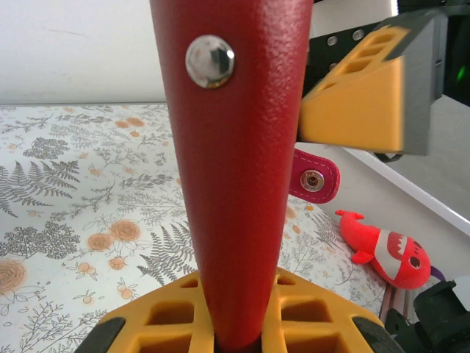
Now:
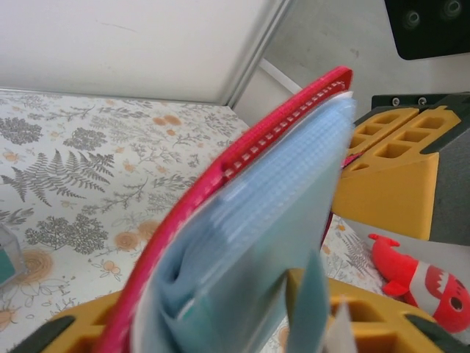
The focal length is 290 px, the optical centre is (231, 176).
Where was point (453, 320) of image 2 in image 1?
[413, 276]
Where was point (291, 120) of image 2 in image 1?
moved
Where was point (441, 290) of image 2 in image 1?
[401, 252]
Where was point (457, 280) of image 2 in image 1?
[414, 242]
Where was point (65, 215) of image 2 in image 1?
[34, 224]
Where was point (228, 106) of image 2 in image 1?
hidden
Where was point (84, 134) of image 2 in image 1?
[45, 143]
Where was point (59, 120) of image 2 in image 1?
[16, 132]
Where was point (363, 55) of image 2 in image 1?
hidden
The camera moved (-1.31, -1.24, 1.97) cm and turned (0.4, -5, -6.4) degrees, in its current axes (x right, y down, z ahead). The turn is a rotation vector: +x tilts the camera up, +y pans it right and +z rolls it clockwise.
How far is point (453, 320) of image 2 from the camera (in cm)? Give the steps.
Same point in image 1: (413, 276)
Lens distortion: small
Corrected for the turn = (413, 276) rotated by (-0.4, 5, 6.4) degrees = (437, 307)
Shift in x = 437 − 453 = -16 px
Pixels from centre = 437 − 231 = 206 px
Depth = (focal length × move right − pixels from centre × move ahead) ÷ shift = (290 × (-1.31) − 206 × 1.97) ÷ (-16) = (-379.9 − 405.82) ÷ (-16) = -785.72 ÷ (-16) = 49.1 cm
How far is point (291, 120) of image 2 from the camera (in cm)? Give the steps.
Same point in image 1: it moved, so can't triangulate
Depth by eye ≈ 7.7 cm
